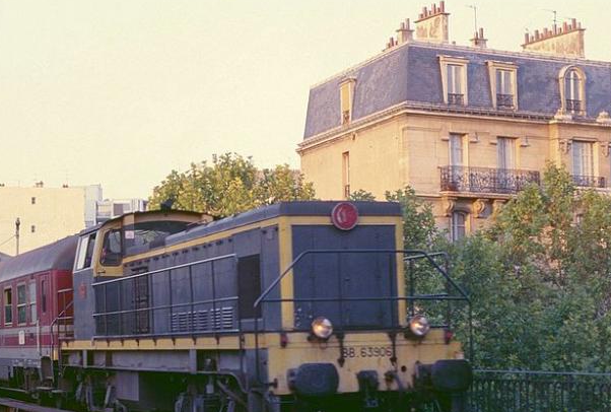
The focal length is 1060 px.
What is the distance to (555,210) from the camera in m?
33.9

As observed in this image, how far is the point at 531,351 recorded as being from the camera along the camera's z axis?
2195 centimetres

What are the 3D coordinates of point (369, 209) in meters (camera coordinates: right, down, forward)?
(0.84, 0.05, 13.97)

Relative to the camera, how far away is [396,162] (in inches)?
1620

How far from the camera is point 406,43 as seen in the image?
136 feet

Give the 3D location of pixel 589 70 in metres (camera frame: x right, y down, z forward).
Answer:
(11.69, -5.59, 44.92)

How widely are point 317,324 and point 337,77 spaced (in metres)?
34.9

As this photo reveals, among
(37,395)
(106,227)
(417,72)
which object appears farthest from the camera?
(417,72)

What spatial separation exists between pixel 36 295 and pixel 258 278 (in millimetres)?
9551

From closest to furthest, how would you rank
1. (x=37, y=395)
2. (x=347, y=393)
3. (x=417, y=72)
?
(x=347, y=393), (x=37, y=395), (x=417, y=72)

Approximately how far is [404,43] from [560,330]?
22081 mm

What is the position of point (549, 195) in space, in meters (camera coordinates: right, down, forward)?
(7.78, -0.33, 34.56)

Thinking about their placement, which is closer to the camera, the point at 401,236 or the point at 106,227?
the point at 401,236

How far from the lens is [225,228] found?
1452 centimetres

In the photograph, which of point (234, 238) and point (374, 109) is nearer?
point (234, 238)

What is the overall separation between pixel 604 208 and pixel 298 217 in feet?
69.9

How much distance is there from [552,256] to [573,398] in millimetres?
18632

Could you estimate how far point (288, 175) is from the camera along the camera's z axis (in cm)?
4042

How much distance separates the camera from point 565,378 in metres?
15.6

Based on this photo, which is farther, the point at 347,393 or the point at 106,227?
the point at 106,227

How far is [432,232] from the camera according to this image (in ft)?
88.0

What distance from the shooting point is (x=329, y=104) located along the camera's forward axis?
4687cm

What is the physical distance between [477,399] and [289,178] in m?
26.1
